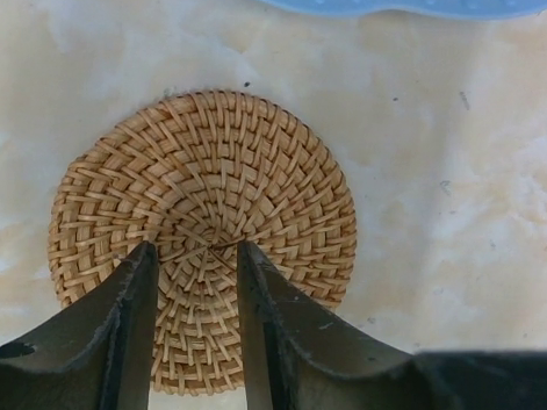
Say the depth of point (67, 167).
approximately 14.2 centimetres
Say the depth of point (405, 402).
approximately 4.0 centimetres
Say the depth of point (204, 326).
approximately 16.1 centimetres
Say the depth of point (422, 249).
approximately 19.2 centimetres
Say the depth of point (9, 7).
approximately 13.1 centimetres
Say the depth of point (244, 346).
approximately 12.7 centimetres
